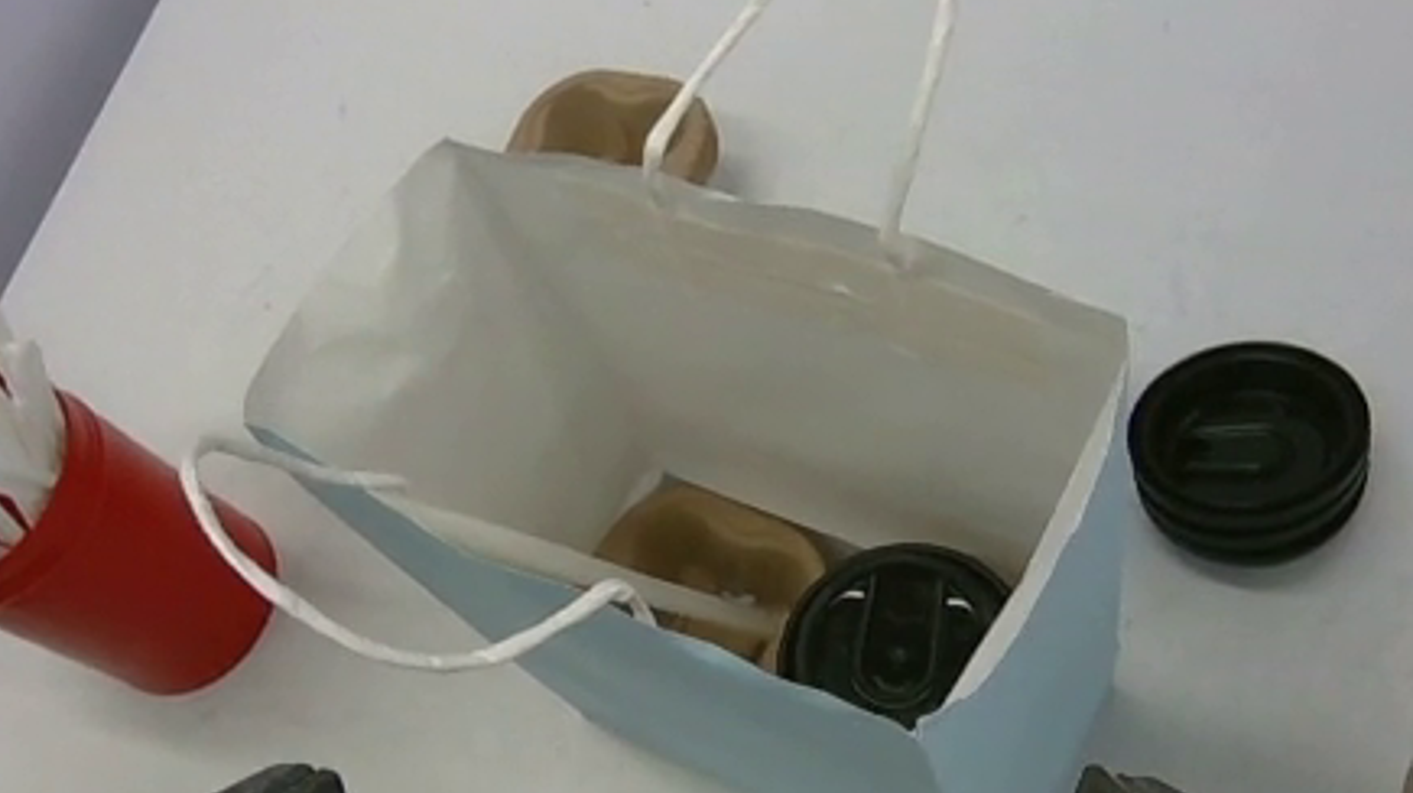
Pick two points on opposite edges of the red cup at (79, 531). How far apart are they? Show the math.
Real size ≈ 10.0 cm
Endpoints: (34, 640), (121, 434)
Apparent size = sqrt((121 - 34)^2 + (640 - 434)^2) = 224 px
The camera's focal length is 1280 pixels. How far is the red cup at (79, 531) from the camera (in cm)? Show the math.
Distance = focal length * real size / apparent size = 1280 * 10.0 / 224 = 57.1 cm
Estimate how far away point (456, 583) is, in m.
0.366
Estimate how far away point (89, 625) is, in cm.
57.2
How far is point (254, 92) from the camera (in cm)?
80.9
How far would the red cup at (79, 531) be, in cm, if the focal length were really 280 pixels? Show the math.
Distance = focal length * real size / apparent size = 280 * 10.0 / 224 = 12.5 cm
